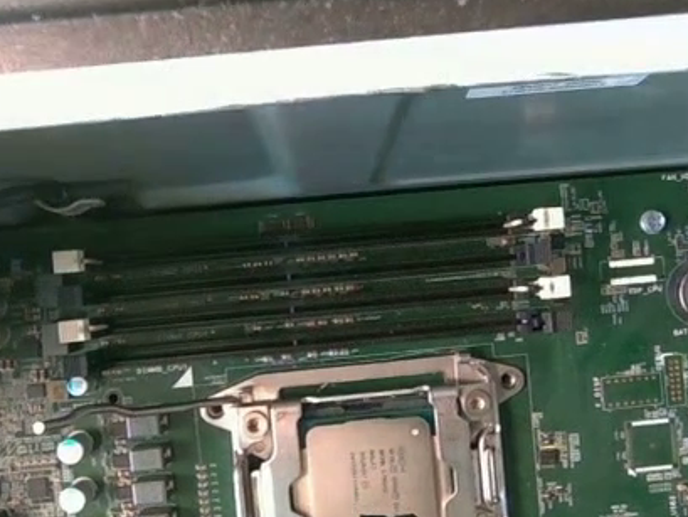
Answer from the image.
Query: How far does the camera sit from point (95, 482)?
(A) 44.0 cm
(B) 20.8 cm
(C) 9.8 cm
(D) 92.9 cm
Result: B
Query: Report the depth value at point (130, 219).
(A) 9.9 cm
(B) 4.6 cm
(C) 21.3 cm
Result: C
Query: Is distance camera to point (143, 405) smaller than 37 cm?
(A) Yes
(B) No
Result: A
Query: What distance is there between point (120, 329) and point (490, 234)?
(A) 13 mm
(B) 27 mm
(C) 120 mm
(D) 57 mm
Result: C
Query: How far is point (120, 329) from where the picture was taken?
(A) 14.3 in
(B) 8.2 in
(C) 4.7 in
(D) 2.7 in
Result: B
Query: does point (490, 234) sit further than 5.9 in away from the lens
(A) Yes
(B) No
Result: A
